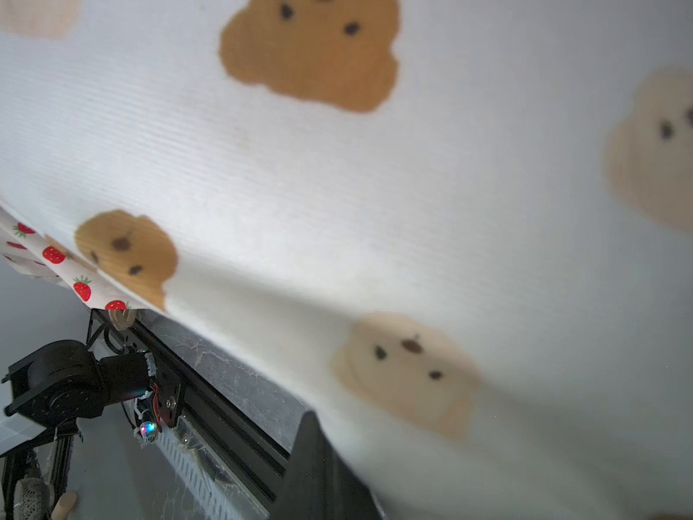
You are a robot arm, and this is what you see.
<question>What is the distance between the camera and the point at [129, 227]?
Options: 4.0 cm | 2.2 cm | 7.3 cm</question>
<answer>7.3 cm</answer>
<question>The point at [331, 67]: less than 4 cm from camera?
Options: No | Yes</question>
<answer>No</answer>
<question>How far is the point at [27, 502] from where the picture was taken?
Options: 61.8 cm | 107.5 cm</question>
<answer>61.8 cm</answer>
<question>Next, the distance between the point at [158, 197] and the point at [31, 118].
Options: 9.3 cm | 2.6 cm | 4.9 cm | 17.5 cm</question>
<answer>4.9 cm</answer>
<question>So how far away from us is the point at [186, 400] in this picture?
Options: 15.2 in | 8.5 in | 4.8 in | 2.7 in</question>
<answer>15.2 in</answer>
